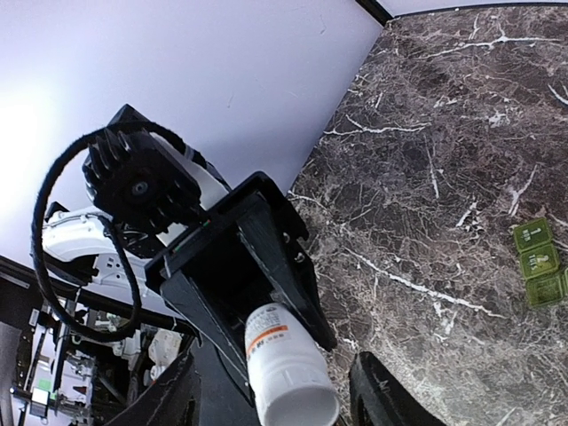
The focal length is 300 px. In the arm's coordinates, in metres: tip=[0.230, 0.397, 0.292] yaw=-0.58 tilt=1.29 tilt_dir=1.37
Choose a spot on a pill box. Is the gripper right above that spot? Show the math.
Pill box: pixel (540, 261)
Spot straight below the gripper: (292, 369)
Offset right in the picture ≈ 0.082 m
Offset up in the picture ≈ 0.080 m
Picture right, in the arm's axes = (cos(yaw), sin(yaw)) = (cos(-0.58), sin(-0.58)) = (0.836, -0.548)
Picture up, in the arm's axes = (-sin(yaw), cos(yaw)) = (0.548, 0.836)
Move = offset right * picture right + offset up * picture up = 0.082 * (0.836, -0.548) + 0.080 * (0.548, 0.836) = (0.112, 0.022) m
Goal = tip + move = (0.230, 0.397) + (0.112, 0.022) = (0.342, 0.419) m
Distance to move = sqrt(0.112^2 + 0.022^2) = 0.114 m
Lined up (within 0.02 m)? 0.114 >= 0.02, so no
